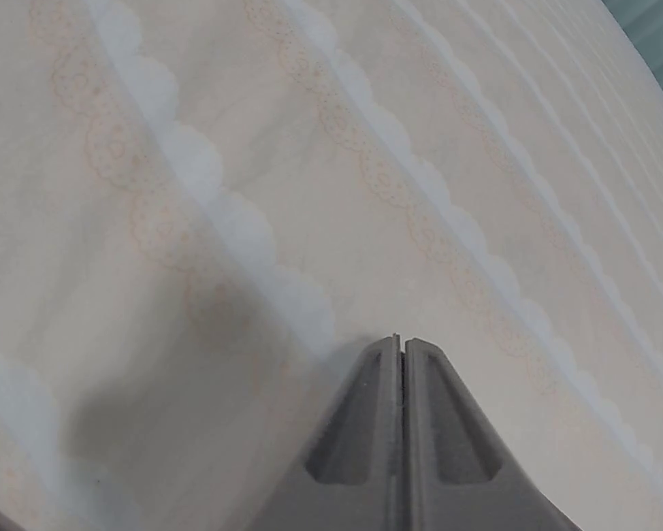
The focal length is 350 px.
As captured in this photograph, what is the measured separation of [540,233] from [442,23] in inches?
5.79

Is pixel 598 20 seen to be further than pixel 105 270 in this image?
Yes

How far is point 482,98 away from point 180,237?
0.18 metres

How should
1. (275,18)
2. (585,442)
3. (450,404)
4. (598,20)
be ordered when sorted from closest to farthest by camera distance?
(450,404)
(275,18)
(585,442)
(598,20)

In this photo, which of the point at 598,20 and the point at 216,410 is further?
the point at 598,20

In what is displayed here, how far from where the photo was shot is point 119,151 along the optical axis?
98 millimetres

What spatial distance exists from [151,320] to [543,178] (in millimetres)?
211

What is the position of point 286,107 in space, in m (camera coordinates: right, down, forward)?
(-0.019, -0.058, 0.125)

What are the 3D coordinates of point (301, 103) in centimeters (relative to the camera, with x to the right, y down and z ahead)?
(-1.3, -6.1, 12.8)

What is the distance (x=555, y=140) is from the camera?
207mm

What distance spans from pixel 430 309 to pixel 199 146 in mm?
100

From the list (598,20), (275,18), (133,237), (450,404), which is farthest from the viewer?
(598,20)

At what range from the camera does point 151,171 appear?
10.2cm

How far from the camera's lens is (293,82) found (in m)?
0.13

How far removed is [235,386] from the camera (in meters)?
0.10

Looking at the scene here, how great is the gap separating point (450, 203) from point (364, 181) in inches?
1.72

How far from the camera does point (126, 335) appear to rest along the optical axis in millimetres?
92

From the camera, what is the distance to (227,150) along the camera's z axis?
0.11 meters

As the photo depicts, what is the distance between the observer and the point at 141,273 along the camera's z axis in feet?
0.32

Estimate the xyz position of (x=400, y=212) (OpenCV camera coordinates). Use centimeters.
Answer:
(2.7, -2.0, 13.7)

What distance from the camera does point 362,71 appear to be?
144 mm

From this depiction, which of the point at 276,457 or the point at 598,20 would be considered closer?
the point at 276,457

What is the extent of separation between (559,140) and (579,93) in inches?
4.40
